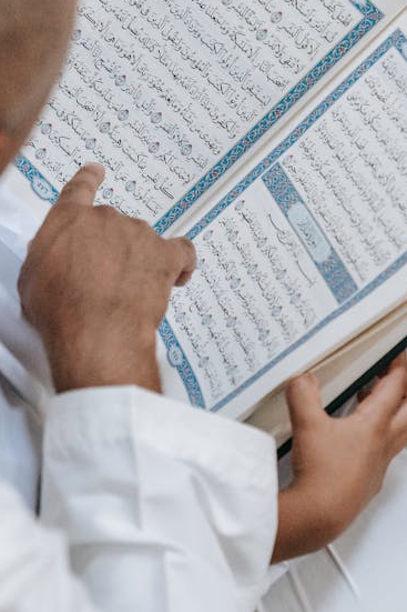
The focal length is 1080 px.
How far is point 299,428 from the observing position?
0.81 m

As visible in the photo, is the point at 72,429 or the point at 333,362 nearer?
the point at 72,429

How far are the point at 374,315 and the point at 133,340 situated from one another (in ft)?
0.58

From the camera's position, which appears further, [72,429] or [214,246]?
[214,246]

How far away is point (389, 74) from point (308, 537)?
1.16 feet

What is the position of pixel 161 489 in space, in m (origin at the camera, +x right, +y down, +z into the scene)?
(-0.03, 0.11, 0.67)

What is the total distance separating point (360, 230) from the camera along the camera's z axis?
2.68ft

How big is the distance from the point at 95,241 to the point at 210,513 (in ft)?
0.74

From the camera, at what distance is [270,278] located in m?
0.86

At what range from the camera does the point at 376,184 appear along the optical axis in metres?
0.82

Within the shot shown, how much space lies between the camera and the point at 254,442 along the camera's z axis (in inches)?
28.3

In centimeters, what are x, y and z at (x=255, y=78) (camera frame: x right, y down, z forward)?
(4, -18, 87)

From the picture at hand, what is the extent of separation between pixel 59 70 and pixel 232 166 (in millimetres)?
336

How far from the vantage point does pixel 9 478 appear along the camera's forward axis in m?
0.76

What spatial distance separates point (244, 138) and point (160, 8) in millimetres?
137

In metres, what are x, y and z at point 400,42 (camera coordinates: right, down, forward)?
(0.15, -0.20, 0.81)

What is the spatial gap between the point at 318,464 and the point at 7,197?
351 mm

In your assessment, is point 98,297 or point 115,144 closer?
point 98,297

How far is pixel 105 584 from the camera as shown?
25.6 inches

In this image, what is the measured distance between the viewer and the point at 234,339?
34.1 inches

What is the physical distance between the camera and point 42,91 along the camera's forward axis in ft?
1.82
